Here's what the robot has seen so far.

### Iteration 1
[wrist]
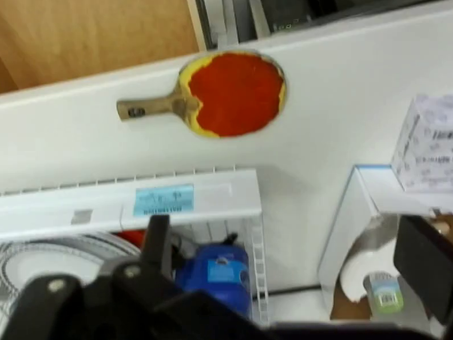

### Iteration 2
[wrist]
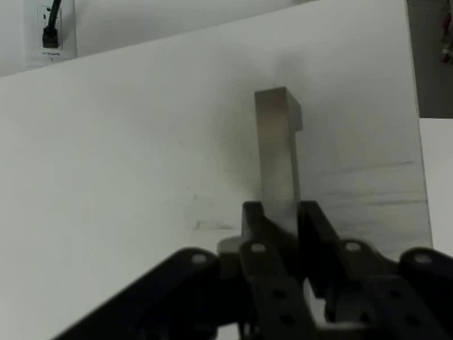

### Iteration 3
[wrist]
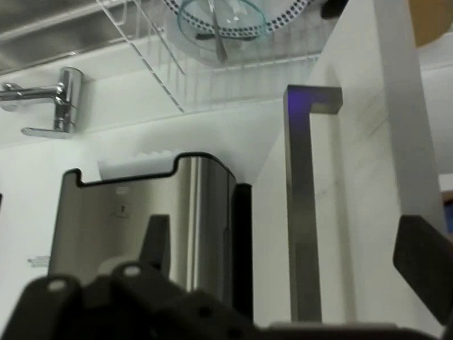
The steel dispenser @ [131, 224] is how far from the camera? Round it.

Somewhere near 72 centimeters.

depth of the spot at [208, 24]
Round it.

The depth is 80 centimeters.

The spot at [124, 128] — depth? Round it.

That's 102 centimeters.

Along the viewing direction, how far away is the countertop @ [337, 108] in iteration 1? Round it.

Somewhere near 54 centimeters.

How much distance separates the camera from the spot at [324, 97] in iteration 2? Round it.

Roughly 19 centimeters.

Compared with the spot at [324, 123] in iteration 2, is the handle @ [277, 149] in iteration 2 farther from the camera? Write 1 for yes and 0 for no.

0

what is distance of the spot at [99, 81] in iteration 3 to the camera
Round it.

111 centimeters, roughly.

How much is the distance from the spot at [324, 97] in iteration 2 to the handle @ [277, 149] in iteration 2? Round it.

About 5 centimeters apart.

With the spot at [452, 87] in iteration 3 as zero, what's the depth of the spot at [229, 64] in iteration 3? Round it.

17 centimeters.

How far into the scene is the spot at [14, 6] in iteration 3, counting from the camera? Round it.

That's 96 centimeters.

